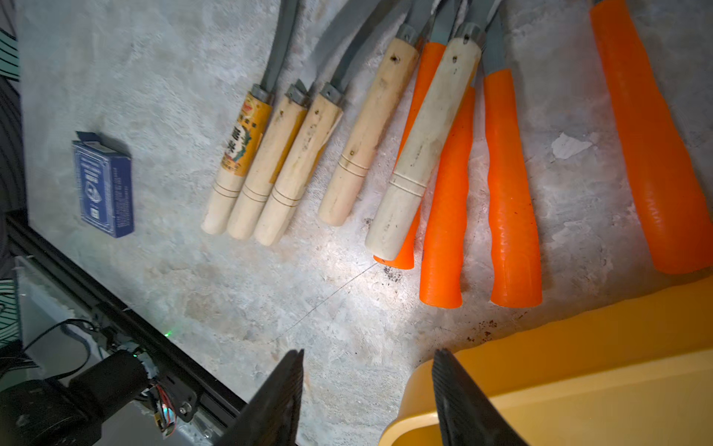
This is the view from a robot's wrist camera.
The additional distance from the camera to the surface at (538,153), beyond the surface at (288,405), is 8 centimetres.
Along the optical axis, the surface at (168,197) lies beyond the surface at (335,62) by 9 centimetres.
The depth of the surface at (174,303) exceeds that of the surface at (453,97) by 17 centimetres.
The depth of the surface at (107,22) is 25 centimetres.
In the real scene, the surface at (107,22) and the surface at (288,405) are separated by 37 centimetres, point to point.
